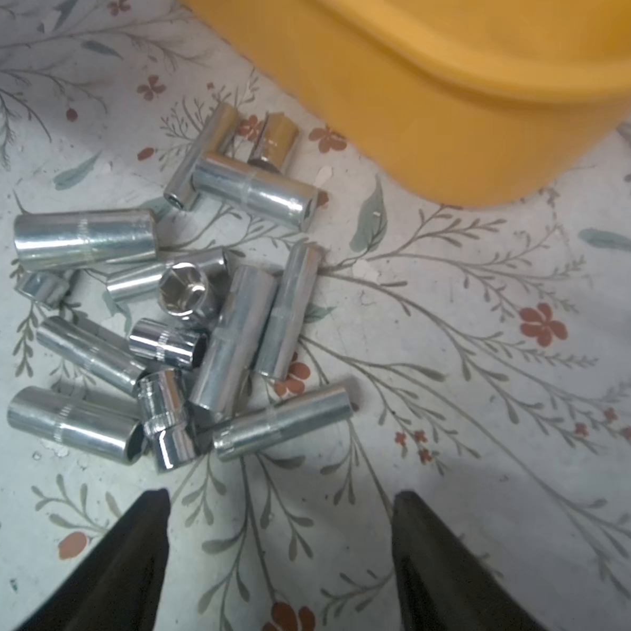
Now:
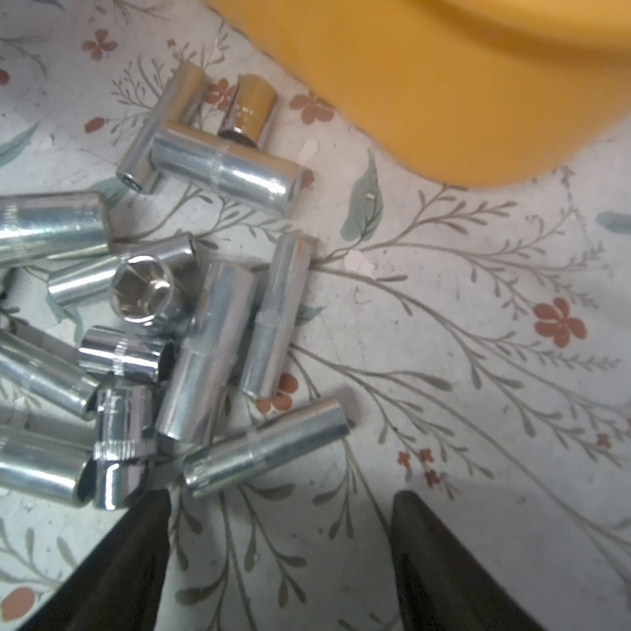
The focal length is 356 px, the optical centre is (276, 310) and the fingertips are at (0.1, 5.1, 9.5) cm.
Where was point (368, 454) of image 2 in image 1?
[369, 433]
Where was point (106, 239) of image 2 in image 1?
[154, 247]
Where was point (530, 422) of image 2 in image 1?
[514, 410]
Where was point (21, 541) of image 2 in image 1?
[76, 494]
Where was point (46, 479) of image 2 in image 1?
[103, 440]
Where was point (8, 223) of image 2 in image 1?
[80, 233]
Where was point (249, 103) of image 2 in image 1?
[274, 136]
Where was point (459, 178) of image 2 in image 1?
[454, 199]
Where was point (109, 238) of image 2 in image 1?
[156, 247]
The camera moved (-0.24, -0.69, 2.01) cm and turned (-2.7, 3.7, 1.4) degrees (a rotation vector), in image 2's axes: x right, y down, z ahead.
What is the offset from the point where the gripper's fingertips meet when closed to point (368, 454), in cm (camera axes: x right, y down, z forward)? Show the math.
Match in image 1: (369, 433)
Lens distortion: small
Corrected for the turn = (369, 433) rotated by (2.7, -3.7, -1.4) degrees = (346, 411)
Parallax in y = 411 - 454 = -43 px
Pixels from centre = 411 - 310 = 101 px
Depth = (focal length * move down - pixels from centre * move ahead) / parallax = (356 * (-0.69) - 101 * 2.01) / (-43) = (-245.64 - 203.01) / (-43) = -448.65 / (-43) = 10.4 cm
Right of the camera ~ 2.7 cm
Down from the camera ~ 3.9 cm
From the fingertips = (right, down, depth) - fingertips = (2.7, 3.9, 10.4) - (0.1, 5.1, 9.5) = (2.6, -1.2, 0.9) cm
Between the fingers? maybe
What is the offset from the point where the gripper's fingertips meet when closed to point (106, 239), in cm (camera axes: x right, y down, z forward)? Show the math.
Match in image 1: (154, 247)
Lens distortion: small
Corrected for the turn = (154, 247) rotated by (2.7, -3.7, -1.4) degrees = (125, 231)
Parallax in x = 125 - 106 = 19 px
Pixels from centre = 125 - 276 = -151 px
Depth = (focal length * move right - pixels from centre * move ahead) / parallax = (356 * (-0.24) - (-151) * 2.01) / 19 = (-85.44 - (-303.51)) / 19 = 218.07 / 19 = 11.5 cm
Right of the camera ~ -5.5 cm
Down from the camera ~ -2.1 cm
From the fingertips = (right, down, depth) - fingertips = (-5.5, -2.1, 11.5) - (0.1, 5.1, 9.5) = (-5.6, -7.2, 2.0) cm
Between the fingers? no
